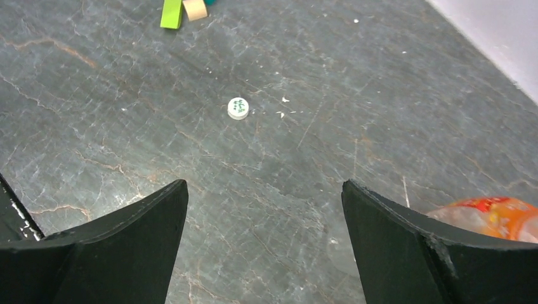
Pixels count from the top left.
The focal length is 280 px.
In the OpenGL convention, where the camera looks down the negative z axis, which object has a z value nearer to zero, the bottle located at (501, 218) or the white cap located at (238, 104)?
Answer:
The bottle
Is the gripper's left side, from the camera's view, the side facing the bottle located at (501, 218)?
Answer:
No
